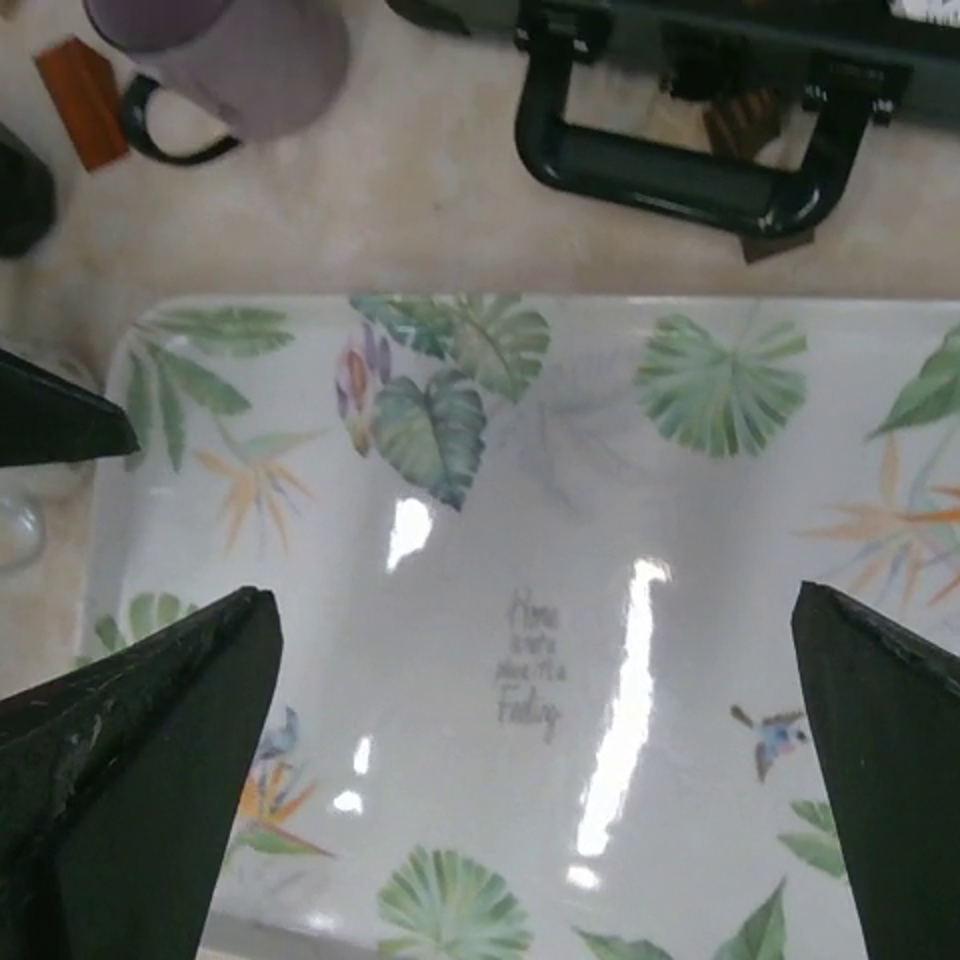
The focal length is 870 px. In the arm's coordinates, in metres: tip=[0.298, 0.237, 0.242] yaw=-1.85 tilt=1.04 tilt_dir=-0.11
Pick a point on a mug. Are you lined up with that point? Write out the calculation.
Mug: pixel (249, 55)
Going straight down, the gripper lands at: (689, 614)
Error right in the picture: about -0.181 m
Error up in the picture: about 0.243 m
Picture right, in the arm's axes = (cos(yaw), sin(yaw)) = (cos(-1.85), sin(-1.85)) = (-0.276, -0.961)
Picture up, in the arm's axes = (-sin(yaw), cos(yaw)) = (0.961, -0.276)
Move = error right * picture right + error up * picture up = -0.181 * (-0.276, -0.961) + 0.243 * (0.961, -0.276) = (0.283, 0.107) m
Goal = tip + move = (0.298, 0.237) + (0.283, 0.107) = (0.581, 0.344) m
Distance to move = sqrt(0.283^2 + 0.107^2) = 0.303 m
Lined up (within 0.02 m)? 0.303 >= 0.02, so no
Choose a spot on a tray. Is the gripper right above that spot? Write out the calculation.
Tray: pixel (531, 489)
Going straight down, the gripper lands at: (689, 614)
Error right in the picture: about -0.069 m
Error up in the picture: about 0.054 m
Picture right, in the arm's axes = (cos(yaw), sin(yaw)) = (cos(-1.85), sin(-1.85)) = (-0.276, -0.961)
Picture up, in the arm's axes = (-sin(yaw), cos(yaw)) = (0.961, -0.276)
Move = error right * picture right + error up * picture up = -0.069 * (-0.276, -0.961) + 0.054 * (0.961, -0.276) = (0.071, 0.051) m
Goal = tip + move = (0.298, 0.237) + (0.071, 0.051) = (0.369, 0.288) m
Distance to move = sqrt(0.071^2 + 0.051^2) = 0.087 m
Lined up (within 0.02 m)? 0.087 >= 0.02, so no
